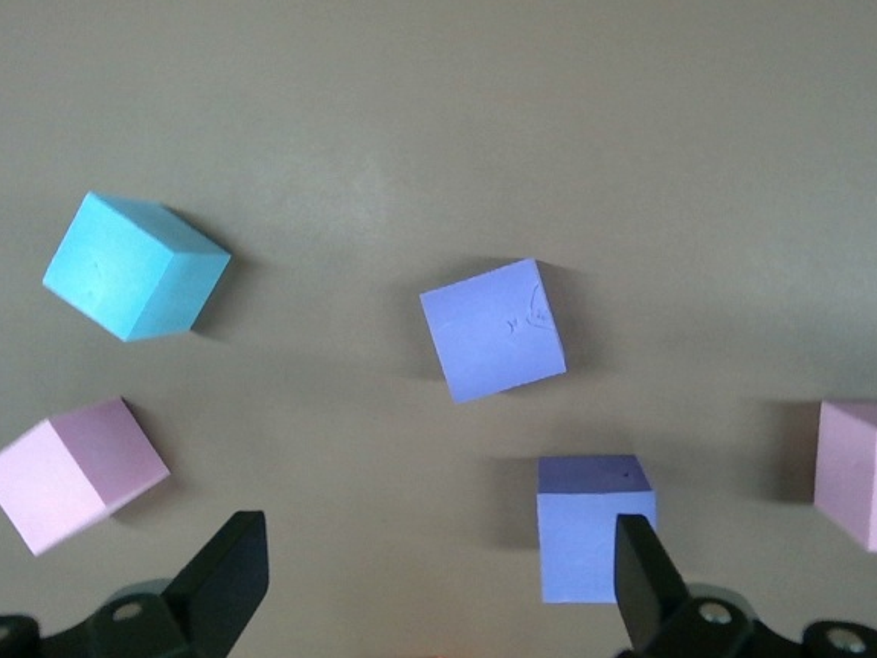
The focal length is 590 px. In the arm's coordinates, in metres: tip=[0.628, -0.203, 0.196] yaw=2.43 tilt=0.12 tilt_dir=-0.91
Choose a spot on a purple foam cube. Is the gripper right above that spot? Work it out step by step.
Purple foam cube: pixel (491, 321)
Going straight down, the gripper lands at: (499, 403)
Error right in the image ≈ 0.002 m
Error up in the image ≈ 0.054 m
Image right, in the arm's axes = (cos(yaw), sin(yaw)) = (cos(2.43), sin(2.43)) = (-0.757, 0.653)
Image up, in the arm's axes = (-sin(yaw), cos(yaw)) = (-0.653, -0.757)
Move = error right · image right + error up · image up = 0.002 · (-0.757, 0.653) + 0.054 · (-0.653, -0.757) = (-0.037, -0.040) m
Goal = tip + move = (0.628, -0.203) + (-0.037, -0.040) = (0.591, -0.243) m
Distance to move = √((-0.037)² + (-0.040)²) = 0.054 m
Lined up (within 0.02 m)? 0.054 ≥ 0.02, so no
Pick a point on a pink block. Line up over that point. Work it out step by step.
Pink block: pixel (84, 461)
Going straight down, the gripper lands at: (499, 403)
Error right in the image ≈ -0.240 m
Error up in the image ≈ -0.027 m
Image right, in the arm's axes = (cos(yaw), sin(yaw)) = (cos(2.43), sin(2.43)) = (-0.757, 0.653)
Image up, in the arm's axes = (-sin(yaw), cos(yaw)) = (-0.653, -0.757)
Move = error right · image right + error up · image up = -0.240 · (-0.757, 0.653) + (-0.027) · (-0.653, -0.757) = (0.199, -0.136) m
Goal = tip + move = (0.628, -0.203) + (0.199, -0.136) = (0.827, -0.339) m
Distance to move = √(0.199² + (-0.136)²) = 0.241 m
Already lined up (within 0.02 m)? 0.241 ≥ 0.02, so no
